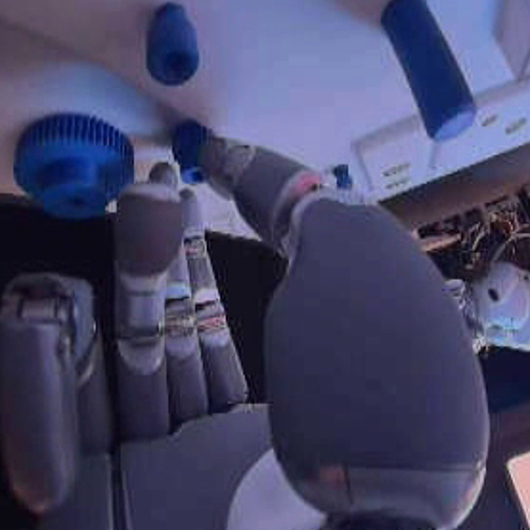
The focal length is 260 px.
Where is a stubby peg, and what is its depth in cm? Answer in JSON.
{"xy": [173, 46], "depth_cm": 5.0}
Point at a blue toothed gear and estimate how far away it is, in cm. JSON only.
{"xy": [73, 165], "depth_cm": 9.5}
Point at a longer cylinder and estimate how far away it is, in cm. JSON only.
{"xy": [429, 62], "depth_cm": 5.4}
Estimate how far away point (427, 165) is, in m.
0.206
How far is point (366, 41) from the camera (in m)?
0.074
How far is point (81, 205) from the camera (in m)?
0.115
